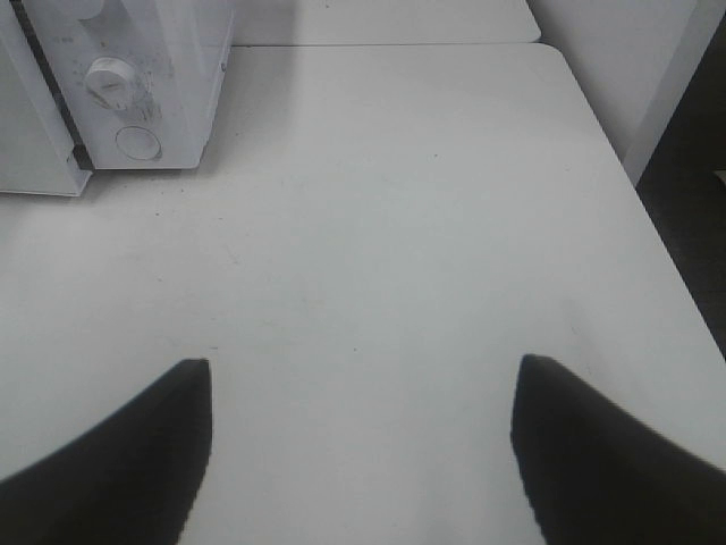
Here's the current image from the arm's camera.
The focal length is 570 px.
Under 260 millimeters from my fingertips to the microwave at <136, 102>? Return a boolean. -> False
